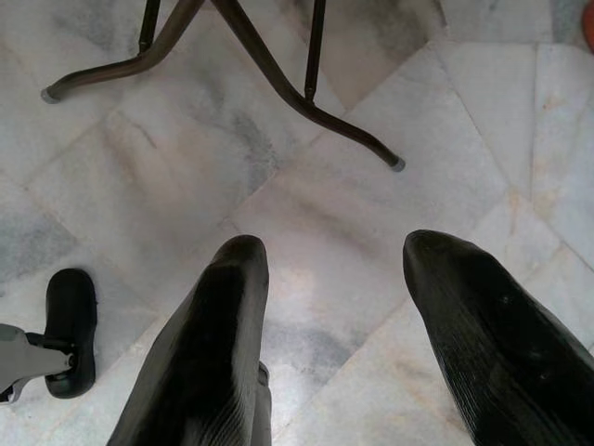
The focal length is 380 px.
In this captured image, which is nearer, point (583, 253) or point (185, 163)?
point (185, 163)

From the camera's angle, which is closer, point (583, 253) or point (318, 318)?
point (318, 318)

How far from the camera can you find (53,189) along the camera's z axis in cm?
63.6

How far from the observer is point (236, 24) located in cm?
38.5

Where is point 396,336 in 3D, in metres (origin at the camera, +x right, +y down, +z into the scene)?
(0.180, 0.210, 0.675)

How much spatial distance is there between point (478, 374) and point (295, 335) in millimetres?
614

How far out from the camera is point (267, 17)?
0.724 m

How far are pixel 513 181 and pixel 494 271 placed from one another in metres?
0.797

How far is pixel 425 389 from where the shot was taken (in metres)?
0.669

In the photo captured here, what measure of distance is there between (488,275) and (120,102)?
0.728 m

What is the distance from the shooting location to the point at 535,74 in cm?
80.7

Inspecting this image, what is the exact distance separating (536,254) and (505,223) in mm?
88

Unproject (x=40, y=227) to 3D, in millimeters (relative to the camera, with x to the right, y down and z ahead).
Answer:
(-428, 12, 625)

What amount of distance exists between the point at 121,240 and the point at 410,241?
63.1 cm

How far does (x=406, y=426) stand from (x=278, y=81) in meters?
0.607

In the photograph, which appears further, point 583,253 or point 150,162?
point 583,253

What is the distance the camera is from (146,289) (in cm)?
63.2

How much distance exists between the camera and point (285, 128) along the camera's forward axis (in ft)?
2.296

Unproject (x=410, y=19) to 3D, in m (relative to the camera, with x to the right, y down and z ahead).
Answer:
(0.236, -0.417, 0.775)

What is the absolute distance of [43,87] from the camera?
2.155 ft

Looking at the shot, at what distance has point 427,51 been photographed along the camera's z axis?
0.769m
